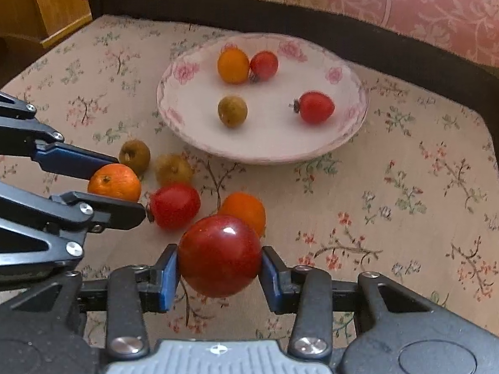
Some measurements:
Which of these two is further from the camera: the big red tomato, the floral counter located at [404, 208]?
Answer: The floral counter
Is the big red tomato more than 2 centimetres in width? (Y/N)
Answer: Y
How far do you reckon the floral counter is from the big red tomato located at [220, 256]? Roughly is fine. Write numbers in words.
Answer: Seventeen centimetres
